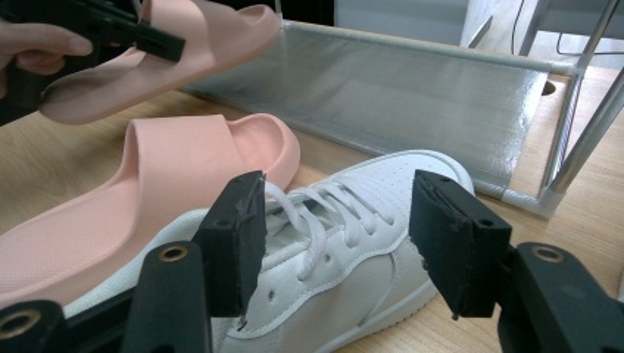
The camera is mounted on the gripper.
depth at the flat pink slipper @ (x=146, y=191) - 21.2 cm
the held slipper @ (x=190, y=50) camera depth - 31.4 cm
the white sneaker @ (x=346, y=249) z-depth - 14.3 cm
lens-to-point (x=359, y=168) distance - 22.1 cm
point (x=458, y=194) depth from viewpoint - 8.4 cm
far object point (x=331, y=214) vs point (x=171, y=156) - point (x=171, y=156)
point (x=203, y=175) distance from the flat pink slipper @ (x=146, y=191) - 3.9 cm
